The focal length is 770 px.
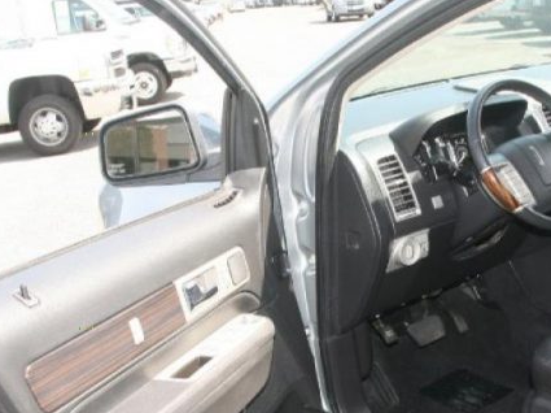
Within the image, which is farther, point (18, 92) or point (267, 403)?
point (18, 92)

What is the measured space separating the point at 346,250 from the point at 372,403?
672 millimetres

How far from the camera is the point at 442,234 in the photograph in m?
2.62

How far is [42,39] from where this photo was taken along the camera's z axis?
116 inches

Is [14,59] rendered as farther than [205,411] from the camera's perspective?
Yes

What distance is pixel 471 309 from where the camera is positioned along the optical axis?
3.29m

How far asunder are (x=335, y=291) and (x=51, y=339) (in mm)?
1110

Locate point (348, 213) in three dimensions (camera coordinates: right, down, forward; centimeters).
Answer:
(23, 2, 240)

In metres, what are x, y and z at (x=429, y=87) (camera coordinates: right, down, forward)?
(0.62, -0.47, 3.07)

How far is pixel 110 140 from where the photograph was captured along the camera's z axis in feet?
7.76

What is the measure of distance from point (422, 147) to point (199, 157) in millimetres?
775

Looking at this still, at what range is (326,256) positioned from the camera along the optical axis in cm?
232

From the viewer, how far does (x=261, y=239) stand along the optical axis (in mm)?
2099

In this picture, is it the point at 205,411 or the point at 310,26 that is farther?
the point at 310,26

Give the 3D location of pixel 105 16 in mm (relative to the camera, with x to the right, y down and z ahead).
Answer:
(-660, -739, 3148)

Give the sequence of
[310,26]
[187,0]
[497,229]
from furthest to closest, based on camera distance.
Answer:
[310,26] > [497,229] > [187,0]

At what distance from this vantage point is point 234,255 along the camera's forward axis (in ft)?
6.49

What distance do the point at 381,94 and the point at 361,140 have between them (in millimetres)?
615

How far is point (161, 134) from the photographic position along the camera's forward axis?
7.58 feet

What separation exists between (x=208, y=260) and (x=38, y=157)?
1076 millimetres

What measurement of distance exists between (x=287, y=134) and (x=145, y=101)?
3.40 meters

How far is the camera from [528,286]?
3323mm

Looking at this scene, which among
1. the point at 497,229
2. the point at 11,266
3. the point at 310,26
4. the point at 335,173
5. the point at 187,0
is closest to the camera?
the point at 11,266
